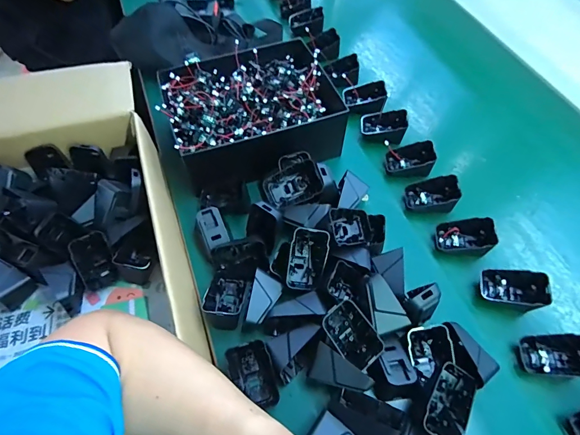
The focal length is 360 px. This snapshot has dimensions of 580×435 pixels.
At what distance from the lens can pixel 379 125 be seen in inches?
23.47

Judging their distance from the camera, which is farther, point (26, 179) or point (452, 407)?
point (26, 179)

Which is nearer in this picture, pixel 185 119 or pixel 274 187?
pixel 274 187

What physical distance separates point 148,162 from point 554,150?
760mm

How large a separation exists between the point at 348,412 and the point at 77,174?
460 millimetres

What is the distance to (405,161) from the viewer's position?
0.56m

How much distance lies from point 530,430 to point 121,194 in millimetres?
537

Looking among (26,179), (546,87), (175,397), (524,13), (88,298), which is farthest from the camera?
(524,13)

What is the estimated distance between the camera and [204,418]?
9.02 inches

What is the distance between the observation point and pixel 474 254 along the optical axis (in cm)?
46.8

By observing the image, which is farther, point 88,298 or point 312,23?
point 312,23

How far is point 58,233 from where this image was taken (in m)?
0.45

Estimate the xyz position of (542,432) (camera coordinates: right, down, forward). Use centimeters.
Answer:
(26.2, 22.5, 36.6)

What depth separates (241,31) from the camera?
0.71 meters

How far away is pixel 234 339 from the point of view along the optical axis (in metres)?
0.41

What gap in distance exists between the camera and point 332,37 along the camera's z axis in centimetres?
69.3

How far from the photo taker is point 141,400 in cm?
23.9

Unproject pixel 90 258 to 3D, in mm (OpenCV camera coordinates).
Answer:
(-254, 53, 443)

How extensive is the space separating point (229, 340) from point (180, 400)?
17.1 cm

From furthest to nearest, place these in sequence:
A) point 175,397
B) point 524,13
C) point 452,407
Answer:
1. point 524,13
2. point 452,407
3. point 175,397

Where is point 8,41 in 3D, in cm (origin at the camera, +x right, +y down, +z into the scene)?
(-73.1, -45.4, 93.3)

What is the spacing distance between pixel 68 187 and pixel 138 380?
0.33 m

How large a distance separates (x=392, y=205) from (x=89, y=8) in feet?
2.89
